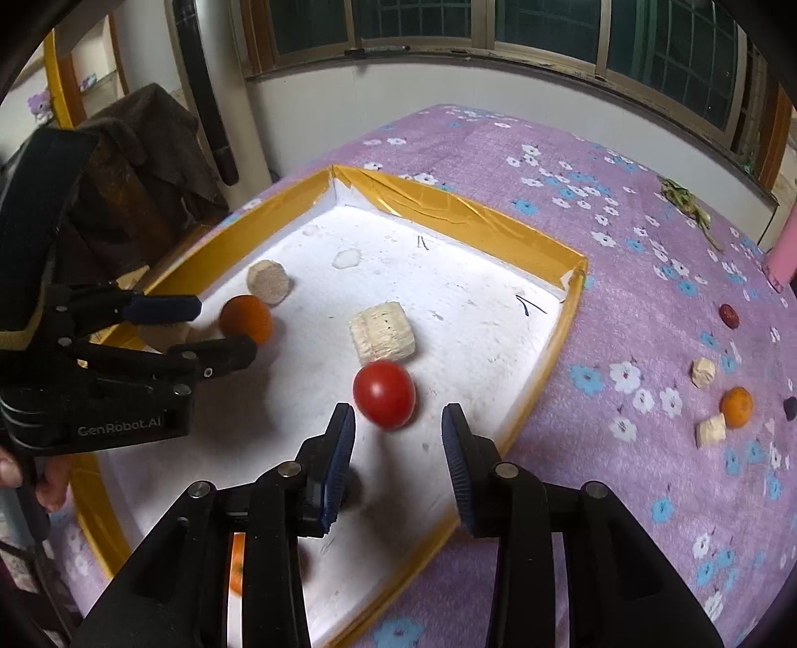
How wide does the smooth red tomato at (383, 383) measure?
2.8 centimetres
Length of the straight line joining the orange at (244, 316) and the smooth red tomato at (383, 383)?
8.9 centimetres
